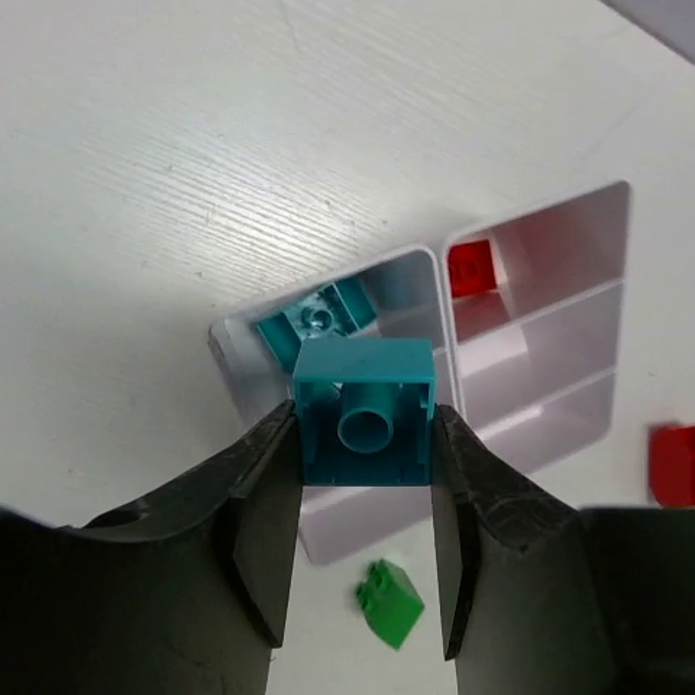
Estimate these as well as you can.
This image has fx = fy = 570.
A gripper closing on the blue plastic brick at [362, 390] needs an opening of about 0.031 m.
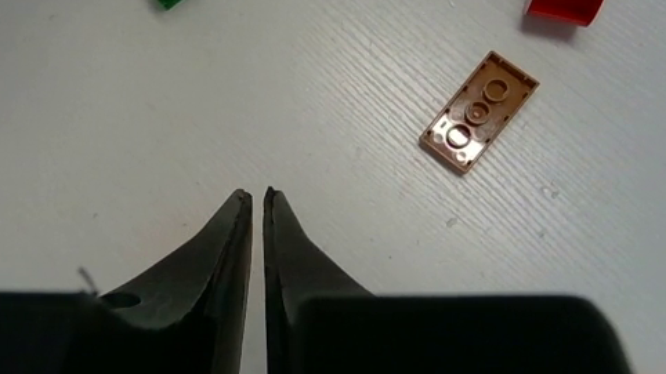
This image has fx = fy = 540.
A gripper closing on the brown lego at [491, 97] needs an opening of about 0.031 m.
